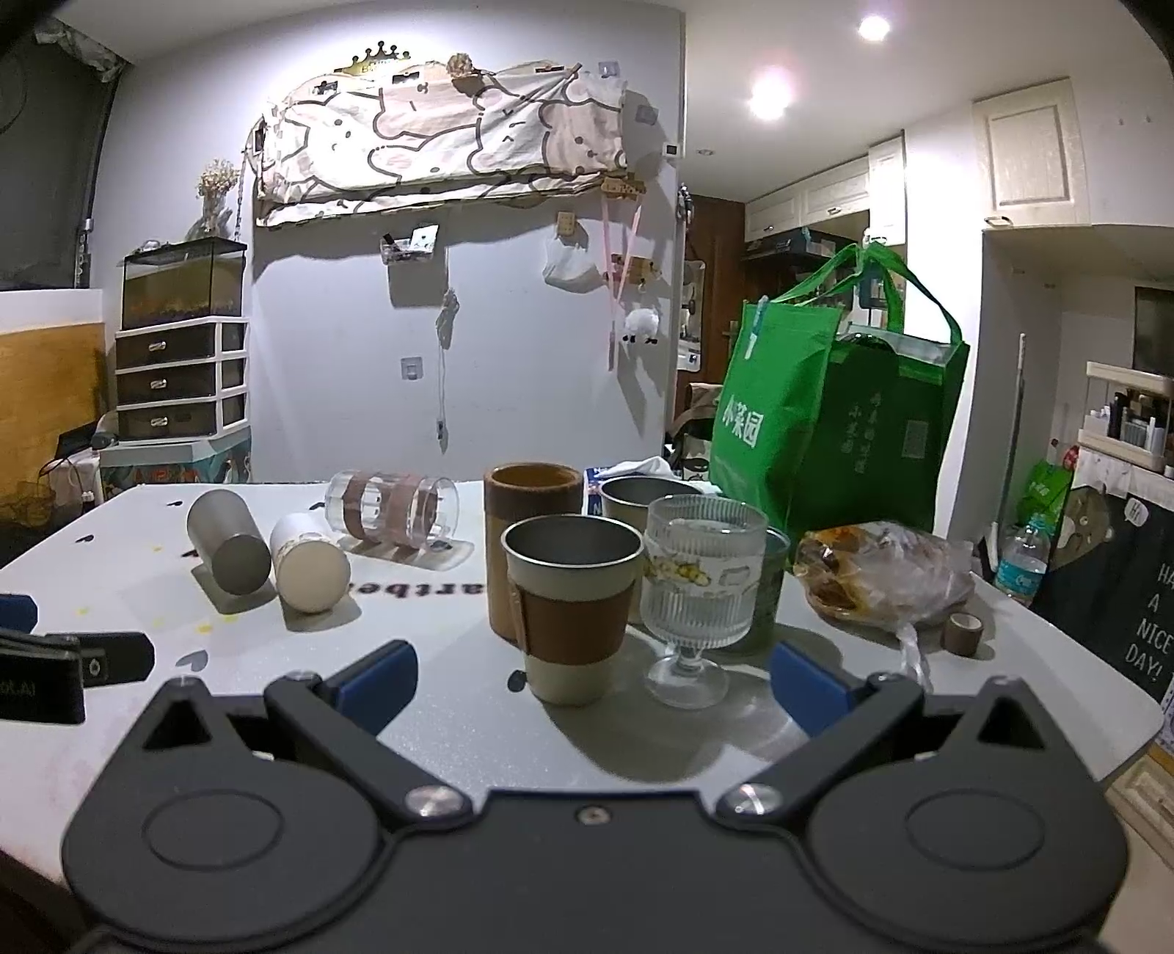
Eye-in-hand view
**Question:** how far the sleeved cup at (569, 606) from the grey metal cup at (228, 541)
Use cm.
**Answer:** My estimate is 32.3 centimeters.

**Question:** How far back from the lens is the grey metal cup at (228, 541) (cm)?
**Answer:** It's about 39.6 centimeters away.

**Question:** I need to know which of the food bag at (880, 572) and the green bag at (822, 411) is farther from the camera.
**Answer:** The more distant is the green bag.

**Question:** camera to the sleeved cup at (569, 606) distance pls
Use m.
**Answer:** It's 0.297 meters away.

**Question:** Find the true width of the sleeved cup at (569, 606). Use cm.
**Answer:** Around 6.6 centimeters across.

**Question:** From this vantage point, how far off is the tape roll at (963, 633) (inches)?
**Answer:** That's 14.6 inches.

